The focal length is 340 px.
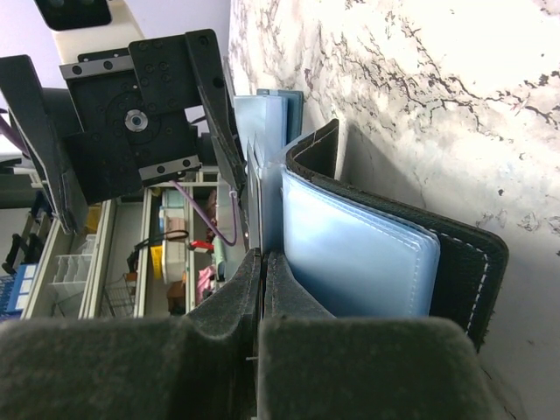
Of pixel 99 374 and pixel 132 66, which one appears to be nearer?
pixel 99 374

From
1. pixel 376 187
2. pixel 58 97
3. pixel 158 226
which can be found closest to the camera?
pixel 376 187

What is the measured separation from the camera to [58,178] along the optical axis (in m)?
0.183

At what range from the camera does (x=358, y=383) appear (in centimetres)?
3.0

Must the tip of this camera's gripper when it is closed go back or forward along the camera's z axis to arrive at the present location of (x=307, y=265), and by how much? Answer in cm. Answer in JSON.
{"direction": "back", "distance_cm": 2.8}

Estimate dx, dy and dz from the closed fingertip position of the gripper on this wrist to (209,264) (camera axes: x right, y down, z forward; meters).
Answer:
(-0.554, 0.378, 2.469)

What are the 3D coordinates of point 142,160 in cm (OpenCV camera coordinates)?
(-10.4, -3.9, 25.4)

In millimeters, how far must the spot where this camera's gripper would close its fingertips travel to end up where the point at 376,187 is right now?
65

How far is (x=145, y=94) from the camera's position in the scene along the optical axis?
0.241 metres

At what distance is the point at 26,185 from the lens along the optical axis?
2.650m

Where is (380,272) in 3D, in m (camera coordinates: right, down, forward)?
(0.028, 0.017, 0.097)

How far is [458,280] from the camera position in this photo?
0.278ft

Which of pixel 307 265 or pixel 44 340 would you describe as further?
pixel 307 265

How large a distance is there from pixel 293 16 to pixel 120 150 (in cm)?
18.0

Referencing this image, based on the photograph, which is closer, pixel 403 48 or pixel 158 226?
pixel 403 48

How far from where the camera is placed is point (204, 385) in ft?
0.164

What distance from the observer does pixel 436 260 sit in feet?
0.278

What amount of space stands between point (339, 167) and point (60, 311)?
2.643 meters

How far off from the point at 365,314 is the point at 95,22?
0.251 metres

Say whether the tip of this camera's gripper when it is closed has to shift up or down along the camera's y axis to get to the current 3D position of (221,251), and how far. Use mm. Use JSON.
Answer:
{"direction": "down", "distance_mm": 89}

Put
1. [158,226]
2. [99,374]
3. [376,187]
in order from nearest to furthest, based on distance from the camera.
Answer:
[99,374]
[376,187]
[158,226]

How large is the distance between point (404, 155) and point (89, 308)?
2387mm

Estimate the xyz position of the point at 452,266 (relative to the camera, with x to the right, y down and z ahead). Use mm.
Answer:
(42, 13, 85)

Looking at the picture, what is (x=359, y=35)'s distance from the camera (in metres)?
0.180

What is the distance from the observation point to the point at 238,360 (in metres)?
0.060

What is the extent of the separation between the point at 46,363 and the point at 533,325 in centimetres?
11.1

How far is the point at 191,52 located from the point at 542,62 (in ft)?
0.682
